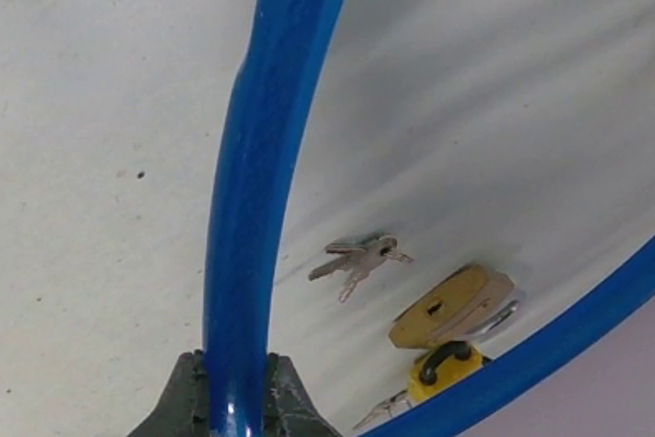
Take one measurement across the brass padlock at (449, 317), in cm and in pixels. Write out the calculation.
True size ~ 6.2 cm
Edge pixels: (404, 348), (508, 278)
Apparent size = sqrt((508 - 404)**2 + (348 - 278)**2) = 125 px
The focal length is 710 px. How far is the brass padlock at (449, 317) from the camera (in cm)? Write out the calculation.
Distance from the camera = focal length * true size / apparent size = 710 * 6.2 / 125 = 35.2 cm
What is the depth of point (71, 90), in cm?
13.1
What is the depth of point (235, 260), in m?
0.110
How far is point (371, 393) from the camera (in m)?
0.472
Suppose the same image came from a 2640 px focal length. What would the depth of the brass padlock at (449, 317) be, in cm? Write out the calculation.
Distance from the camera = focal length * true size / apparent size = 2640 * 6.2 / 125 = 130.9 cm
